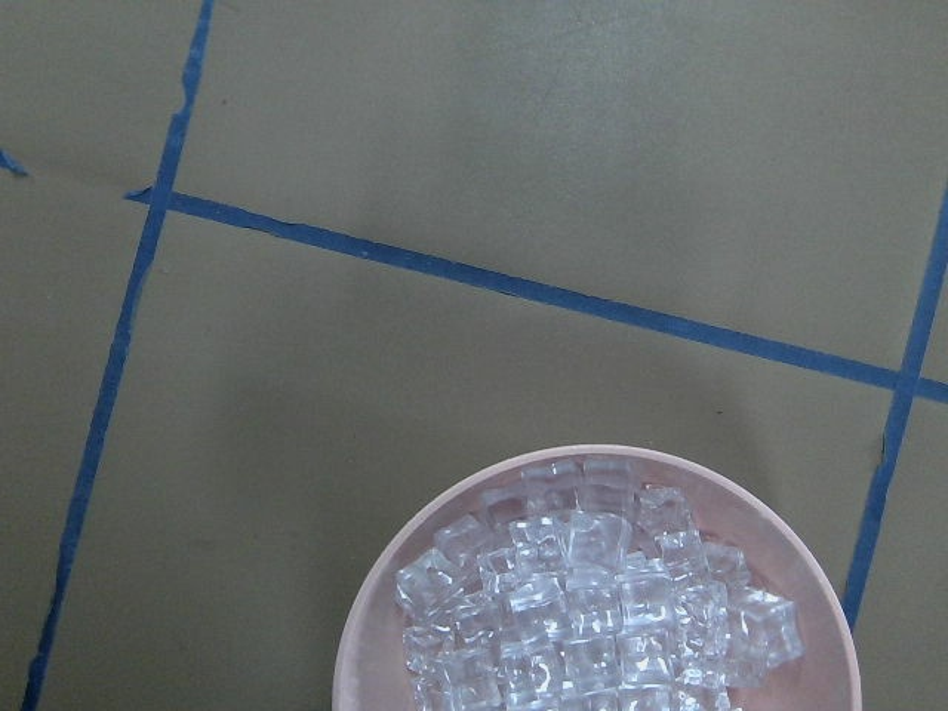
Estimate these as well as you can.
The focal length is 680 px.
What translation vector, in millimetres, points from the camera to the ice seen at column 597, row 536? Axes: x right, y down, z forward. (53, 80, 298)
